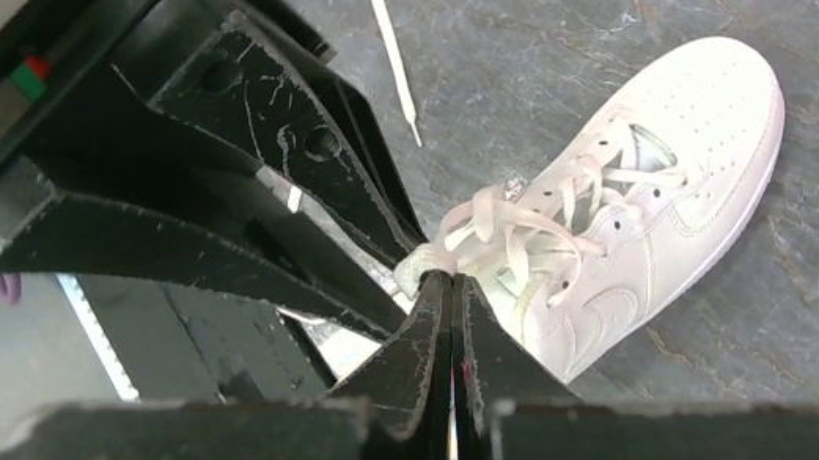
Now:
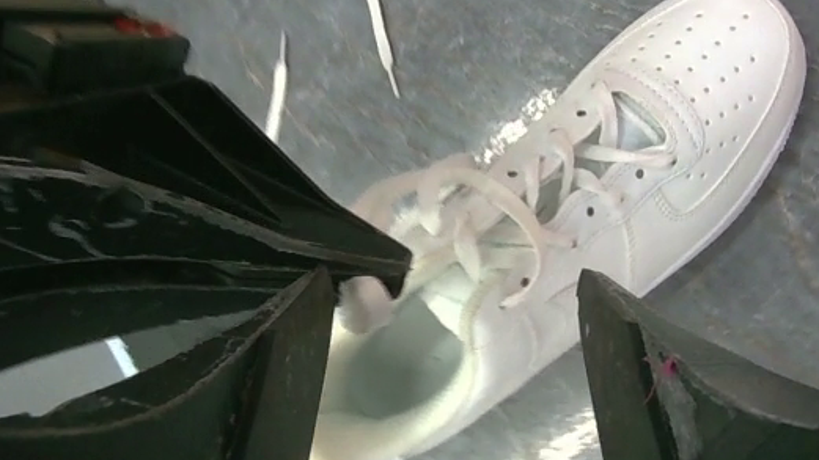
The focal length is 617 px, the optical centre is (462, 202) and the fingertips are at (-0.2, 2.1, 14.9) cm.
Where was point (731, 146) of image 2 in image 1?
[731, 171]
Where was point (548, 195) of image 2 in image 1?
[581, 210]
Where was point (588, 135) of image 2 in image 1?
[611, 160]
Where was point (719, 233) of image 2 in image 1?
[722, 252]
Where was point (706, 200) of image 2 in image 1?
[712, 218]
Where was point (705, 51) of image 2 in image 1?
[703, 91]
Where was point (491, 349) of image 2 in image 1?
[540, 343]
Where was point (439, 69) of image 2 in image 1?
[459, 122]
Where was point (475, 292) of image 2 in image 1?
[525, 290]
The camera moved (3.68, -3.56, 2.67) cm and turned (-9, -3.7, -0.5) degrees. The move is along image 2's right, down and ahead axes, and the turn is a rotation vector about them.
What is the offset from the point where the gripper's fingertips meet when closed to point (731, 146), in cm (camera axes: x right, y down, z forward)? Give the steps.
Same point in image 1: (731, 171)
Lens distortion: small
With the camera's turn undone = (731, 171) rotated by (9, 3.7, 0.5) degrees = (787, 72)
Shift in y = 72 - 146 = -74 px
Pixels from centre = 72 - 202 = -130 px
Depth = (focal length × move down - pixels from centre × move ahead) / shift = (617 × (-3.56) - (-130) × 2.67) / (-74) = (-2196.52 - (-347.1)) / (-74) = -1849.42 / (-74) = 25.0 cm
Right of the camera = (x - centre x) × depth / focal length = (731 - 462) × 25.0 / 617 = 10.9 cm
Down from the camera = (y - centre y) × depth / focal length = (146 - 202) × 25.0 / 617 = -2.3 cm
From the fingertips = (right, down, depth) - fingertips = (10.9, -2.3, 25.0) - (-0.2, 2.1, 14.9) = (11.1, -4.4, 10.1) cm
Between the fingers? no
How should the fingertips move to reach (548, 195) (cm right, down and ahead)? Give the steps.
Same point in image 1: (581, 210)
Lens distortion: small
With the camera's turn undone = (581, 210) rotated by (9, 3.7, 0.5) degrees = (625, 113)
Shift in y = 113 - 195 = -82 px
Pixels from centre = 113 - 202 = -89 px
Depth = (focal length × move down - pixels from centre × move ahead) / shift = (617 × (-3.56) - (-89) × 2.67) / (-82) = (-2196.52 - (-237.63)) / (-82) = -1958.89 / (-82) = 23.9 cm
Right of the camera = (x - centre x) × depth / focal length = (548 - 462) × 23.9 / 617 = 3.3 cm
Down from the camera = (y - centre y) × depth / focal length = (195 - 202) × 23.9 / 617 = -0.3 cm
From the fingertips = (right, down, depth) - fingertips = (3.3, -0.3, 23.9) - (-0.2, 2.1, 14.9) = (3.5, -2.4, 9.0) cm
Between the fingers? no
